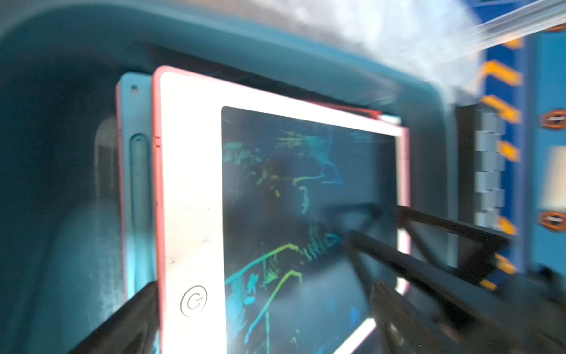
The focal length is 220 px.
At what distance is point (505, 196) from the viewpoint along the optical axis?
549 mm

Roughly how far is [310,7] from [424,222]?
228 millimetres

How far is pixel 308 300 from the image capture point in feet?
0.495

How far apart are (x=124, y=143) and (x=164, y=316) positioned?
0.241ft

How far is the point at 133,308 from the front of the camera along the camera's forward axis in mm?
72

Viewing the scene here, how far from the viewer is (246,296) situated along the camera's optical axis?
0.116m

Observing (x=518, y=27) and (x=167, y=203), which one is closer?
(x=167, y=203)

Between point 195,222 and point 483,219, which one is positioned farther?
point 483,219

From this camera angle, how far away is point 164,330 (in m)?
0.086

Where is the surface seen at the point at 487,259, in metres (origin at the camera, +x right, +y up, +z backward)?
(0.163, -0.062, -0.188)

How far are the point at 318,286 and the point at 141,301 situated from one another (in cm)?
11.6

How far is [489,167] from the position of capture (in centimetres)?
46.1

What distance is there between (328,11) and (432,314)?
0.870 ft

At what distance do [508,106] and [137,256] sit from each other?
77.6 cm

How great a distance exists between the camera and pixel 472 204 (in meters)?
0.421

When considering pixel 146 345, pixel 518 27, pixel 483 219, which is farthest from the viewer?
pixel 518 27

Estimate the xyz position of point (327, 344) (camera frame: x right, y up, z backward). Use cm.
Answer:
(3.2, -11.6, -16.6)

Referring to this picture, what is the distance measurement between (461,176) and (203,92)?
498 mm

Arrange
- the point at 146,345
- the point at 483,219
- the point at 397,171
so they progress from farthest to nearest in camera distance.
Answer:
the point at 483,219, the point at 397,171, the point at 146,345

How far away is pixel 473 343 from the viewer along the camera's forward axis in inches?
4.08

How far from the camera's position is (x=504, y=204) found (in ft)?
1.801

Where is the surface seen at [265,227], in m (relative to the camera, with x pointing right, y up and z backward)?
(-0.011, -0.028, -0.127)
